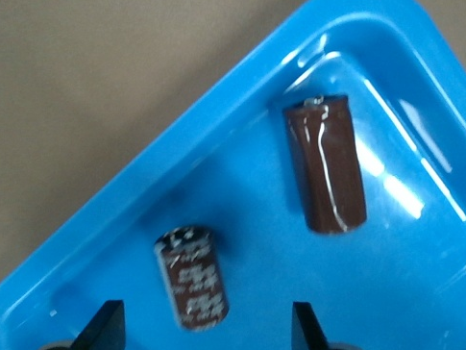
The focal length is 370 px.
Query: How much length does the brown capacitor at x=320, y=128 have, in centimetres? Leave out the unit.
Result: 6.2
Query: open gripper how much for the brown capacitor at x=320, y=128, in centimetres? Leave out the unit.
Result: 2.9
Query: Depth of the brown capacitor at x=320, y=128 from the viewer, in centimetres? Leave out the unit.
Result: 15.9
